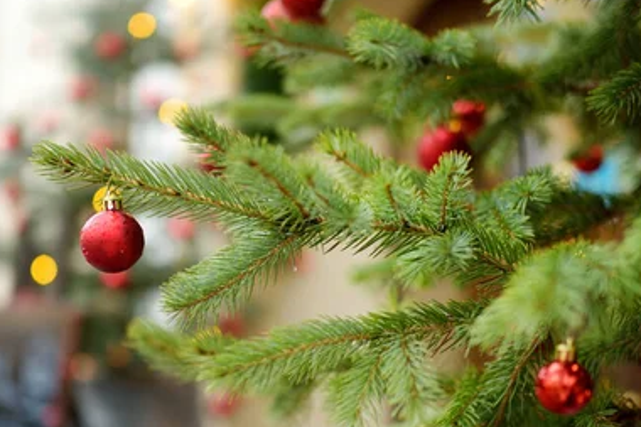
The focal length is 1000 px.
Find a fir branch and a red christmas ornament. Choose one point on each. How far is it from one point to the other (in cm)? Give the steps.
Fir branch: at (149, 183), depth ~ 82.2 cm
Red christmas ornament: at (112, 238), depth ~ 85.6 cm
Gap across the image ~ 5.7 cm
Depth gap = 85.6 - 82.2 = 3.4 cm
Total distance = sqrt(gap across the image**2 + depth gap**2) = sqrt(5.7**2 + 3.4**2) = 6.6 cm
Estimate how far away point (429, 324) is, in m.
0.90
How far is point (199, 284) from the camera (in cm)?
83.8
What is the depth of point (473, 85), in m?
1.11
